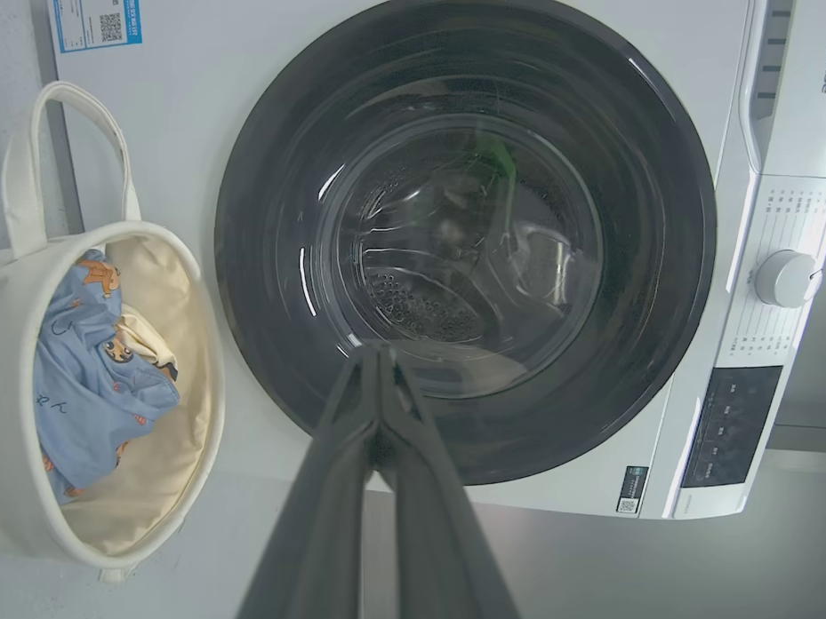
Does the white knob fit in 8 cm of space side to side?
Answer:
Yes.
What is the true 3D distance from the white knob to the door? [centimeters]
Answer:
30.5 cm.
In this picture, how far from the camera is the white knob? [centimeters]
Answer:
38.9 cm.
What's the range from the camera to the door? [centimeters]
Answer:
48.3 cm.
